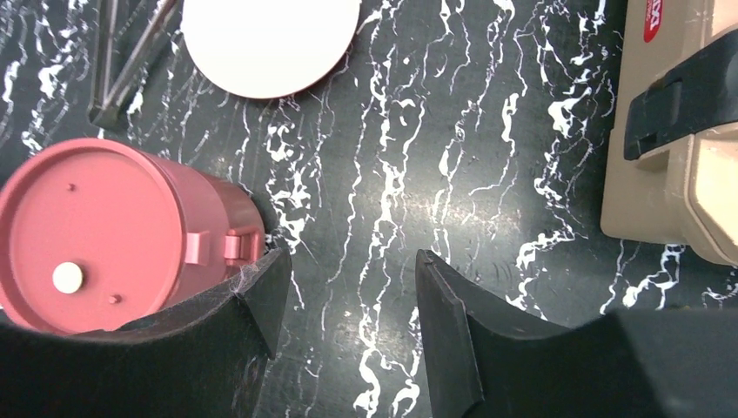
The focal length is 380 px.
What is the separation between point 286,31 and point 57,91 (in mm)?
301

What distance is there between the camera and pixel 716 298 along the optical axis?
36.0 cm

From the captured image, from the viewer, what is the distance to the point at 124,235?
0.866 ft

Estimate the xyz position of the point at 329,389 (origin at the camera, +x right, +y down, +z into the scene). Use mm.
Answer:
(-42, 186, 397)

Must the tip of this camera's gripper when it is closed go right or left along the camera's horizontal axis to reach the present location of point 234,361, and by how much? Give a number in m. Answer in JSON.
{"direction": "left", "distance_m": 0.022}

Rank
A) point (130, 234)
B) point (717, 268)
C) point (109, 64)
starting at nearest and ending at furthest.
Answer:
point (130, 234) → point (717, 268) → point (109, 64)

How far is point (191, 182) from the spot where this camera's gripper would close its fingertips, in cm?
19.4

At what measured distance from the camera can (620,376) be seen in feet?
0.110

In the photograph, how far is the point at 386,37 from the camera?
1.375 feet

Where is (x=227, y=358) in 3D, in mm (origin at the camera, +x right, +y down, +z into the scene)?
(-30, 31, 80)

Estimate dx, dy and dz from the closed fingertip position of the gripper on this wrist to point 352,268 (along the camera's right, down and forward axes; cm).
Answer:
(-1.0, 4.2, 25.4)

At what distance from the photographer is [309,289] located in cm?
40.7

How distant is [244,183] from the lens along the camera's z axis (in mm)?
425

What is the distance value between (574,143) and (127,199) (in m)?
0.407

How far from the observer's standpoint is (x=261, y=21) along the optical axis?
1.403ft

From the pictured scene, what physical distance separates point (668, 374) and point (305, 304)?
1.301 feet

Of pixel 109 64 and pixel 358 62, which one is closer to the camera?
pixel 358 62

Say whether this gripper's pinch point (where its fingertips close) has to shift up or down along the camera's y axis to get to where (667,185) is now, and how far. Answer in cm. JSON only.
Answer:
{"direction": "up", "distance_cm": 3.4}

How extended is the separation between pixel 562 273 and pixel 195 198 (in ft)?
1.137

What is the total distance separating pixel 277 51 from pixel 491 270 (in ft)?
1.094

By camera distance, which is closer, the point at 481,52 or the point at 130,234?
the point at 130,234

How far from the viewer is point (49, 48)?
18.43 inches

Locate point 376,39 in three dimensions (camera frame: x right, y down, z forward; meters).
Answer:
(0.008, -0.194, 0.420)

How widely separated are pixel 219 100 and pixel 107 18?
0.616 ft

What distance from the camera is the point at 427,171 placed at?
40.2cm

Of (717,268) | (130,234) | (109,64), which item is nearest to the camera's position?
(130,234)
